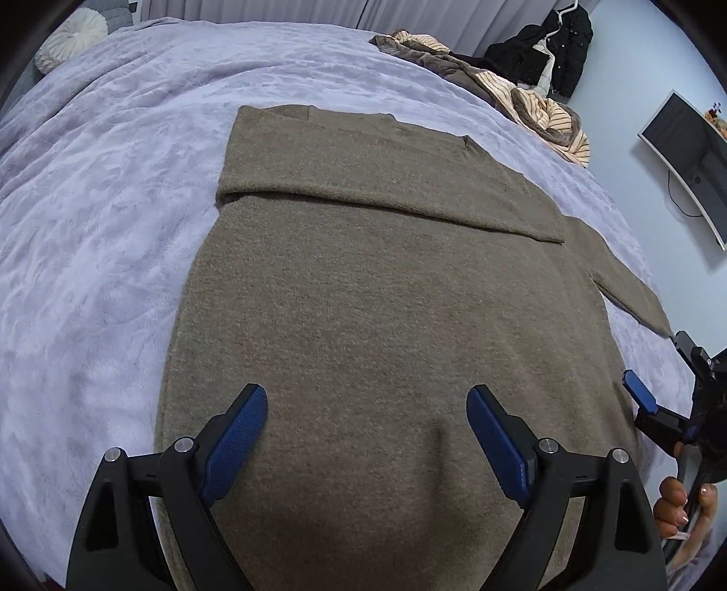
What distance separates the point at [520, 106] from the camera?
48.9 cm
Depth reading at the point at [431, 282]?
18.7 cm
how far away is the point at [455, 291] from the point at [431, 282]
1.8 cm
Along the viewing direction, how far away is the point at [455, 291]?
18.8 cm
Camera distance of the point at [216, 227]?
16.3 cm
